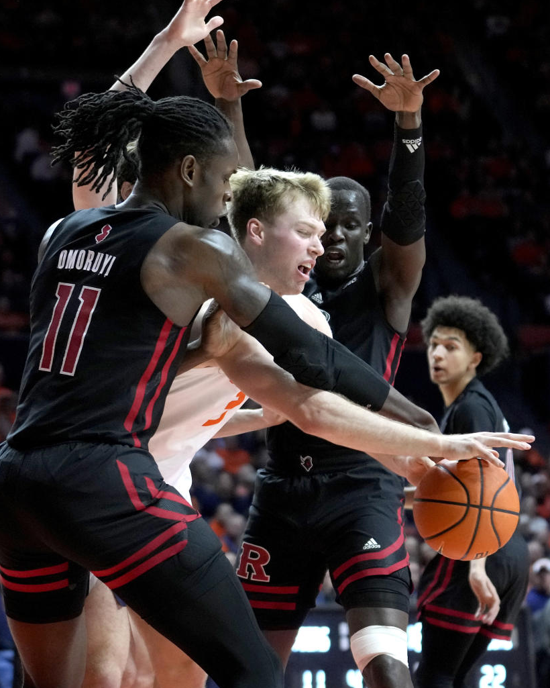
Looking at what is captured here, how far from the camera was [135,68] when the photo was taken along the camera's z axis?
13.7 feet

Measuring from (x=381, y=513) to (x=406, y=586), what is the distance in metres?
0.28

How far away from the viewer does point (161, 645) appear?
3.62 m

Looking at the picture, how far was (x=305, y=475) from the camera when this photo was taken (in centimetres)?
421

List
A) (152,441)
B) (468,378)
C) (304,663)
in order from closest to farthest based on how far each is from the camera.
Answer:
(152,441) → (468,378) → (304,663)

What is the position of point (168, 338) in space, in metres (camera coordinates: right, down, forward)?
(-0.28, -0.01, 2.99)

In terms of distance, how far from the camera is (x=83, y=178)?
3542 millimetres

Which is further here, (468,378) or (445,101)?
(445,101)

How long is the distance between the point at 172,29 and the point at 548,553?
26.2 ft

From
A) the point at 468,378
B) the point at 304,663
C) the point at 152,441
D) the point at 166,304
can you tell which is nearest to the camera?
the point at 166,304

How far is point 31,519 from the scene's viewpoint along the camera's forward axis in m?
2.92

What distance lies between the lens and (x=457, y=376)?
554 cm

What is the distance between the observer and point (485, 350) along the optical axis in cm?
564

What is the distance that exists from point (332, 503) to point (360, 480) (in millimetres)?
146

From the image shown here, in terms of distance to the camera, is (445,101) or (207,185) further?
(445,101)

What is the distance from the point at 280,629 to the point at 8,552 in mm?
1401

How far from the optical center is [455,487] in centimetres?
360

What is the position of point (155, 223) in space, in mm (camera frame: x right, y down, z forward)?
(-317, -321, 2966)

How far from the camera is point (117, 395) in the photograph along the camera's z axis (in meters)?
2.93

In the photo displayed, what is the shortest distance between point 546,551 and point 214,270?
8.78m

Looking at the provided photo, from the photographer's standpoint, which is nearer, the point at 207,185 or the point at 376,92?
the point at 207,185

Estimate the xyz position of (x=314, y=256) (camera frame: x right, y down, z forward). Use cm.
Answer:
(13, -30, 384)

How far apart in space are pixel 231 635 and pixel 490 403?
279 centimetres
